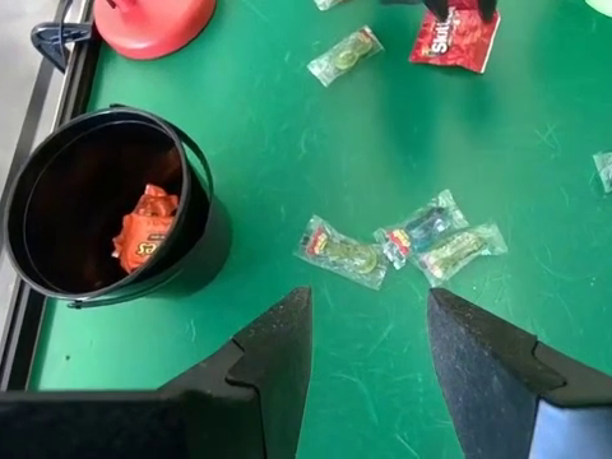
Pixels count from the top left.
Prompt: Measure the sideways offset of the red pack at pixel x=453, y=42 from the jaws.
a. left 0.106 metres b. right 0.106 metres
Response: b. right 0.106 metres

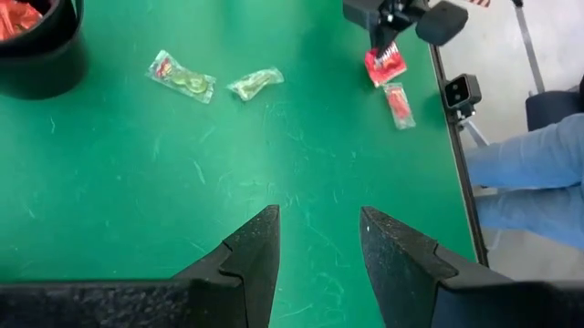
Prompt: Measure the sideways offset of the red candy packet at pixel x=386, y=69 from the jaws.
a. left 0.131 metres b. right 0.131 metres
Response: b. right 0.131 metres

